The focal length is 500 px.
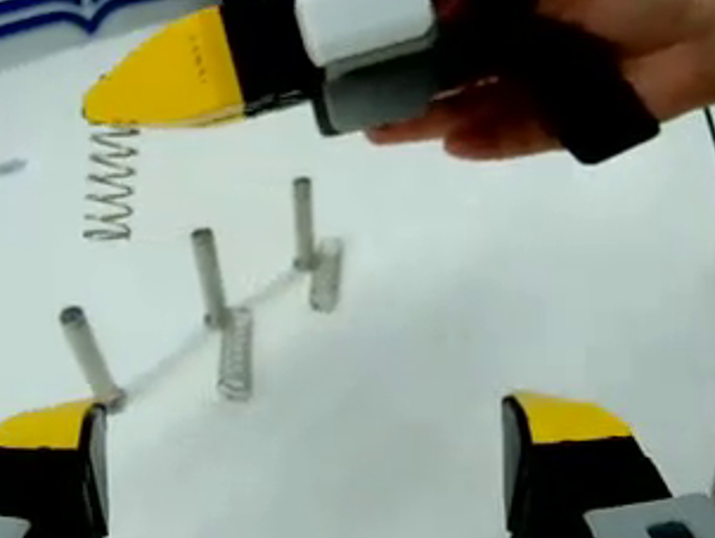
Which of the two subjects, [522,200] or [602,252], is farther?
[522,200]

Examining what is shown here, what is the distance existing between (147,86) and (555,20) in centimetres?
12.3

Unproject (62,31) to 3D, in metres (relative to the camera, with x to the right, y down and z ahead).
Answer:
(-1.325, -1.027, 1.791)

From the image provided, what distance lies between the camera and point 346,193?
1.249 feet

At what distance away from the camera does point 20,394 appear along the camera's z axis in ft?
0.689

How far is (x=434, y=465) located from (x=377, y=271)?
0.136m

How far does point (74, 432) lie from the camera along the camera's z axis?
0.089 m

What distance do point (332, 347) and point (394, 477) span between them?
0.081m

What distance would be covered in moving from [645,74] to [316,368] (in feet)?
0.625

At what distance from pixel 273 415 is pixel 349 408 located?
34 millimetres

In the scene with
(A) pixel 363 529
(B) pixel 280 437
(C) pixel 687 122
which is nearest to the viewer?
(A) pixel 363 529

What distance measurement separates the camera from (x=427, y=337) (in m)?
0.259

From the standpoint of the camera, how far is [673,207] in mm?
357

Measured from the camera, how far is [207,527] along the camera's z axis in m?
0.172

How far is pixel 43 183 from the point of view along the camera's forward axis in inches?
15.38

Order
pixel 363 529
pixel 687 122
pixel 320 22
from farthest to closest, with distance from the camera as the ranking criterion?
pixel 687 122 > pixel 363 529 > pixel 320 22

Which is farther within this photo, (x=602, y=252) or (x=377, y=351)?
(x=602, y=252)

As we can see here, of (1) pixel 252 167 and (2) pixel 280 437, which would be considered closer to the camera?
(2) pixel 280 437

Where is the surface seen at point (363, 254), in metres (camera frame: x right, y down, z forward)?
(0.004, -0.009, 0.319)

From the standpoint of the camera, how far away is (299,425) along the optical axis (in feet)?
0.708

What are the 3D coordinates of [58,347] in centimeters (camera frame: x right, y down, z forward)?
(-16.1, 5.0, 24.0)

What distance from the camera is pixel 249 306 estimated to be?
0.909ft

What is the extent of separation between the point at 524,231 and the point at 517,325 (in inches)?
3.79
